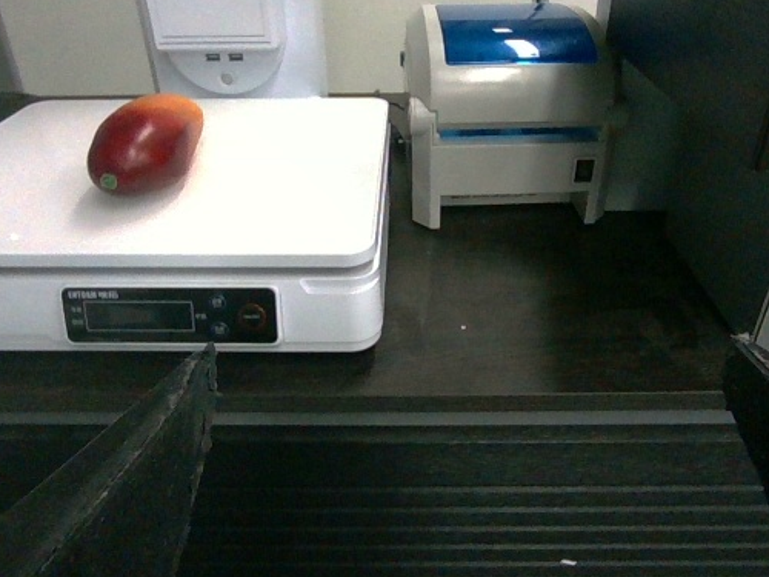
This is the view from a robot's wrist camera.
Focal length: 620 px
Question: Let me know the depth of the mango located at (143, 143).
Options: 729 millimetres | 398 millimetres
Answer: 398 millimetres

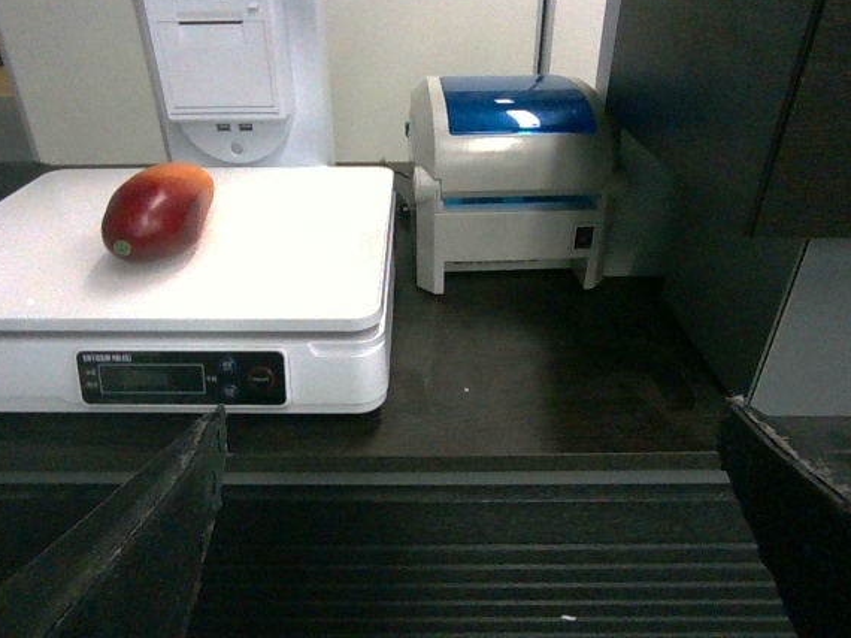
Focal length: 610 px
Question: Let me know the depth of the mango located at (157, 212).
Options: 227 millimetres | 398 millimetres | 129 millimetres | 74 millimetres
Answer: 398 millimetres

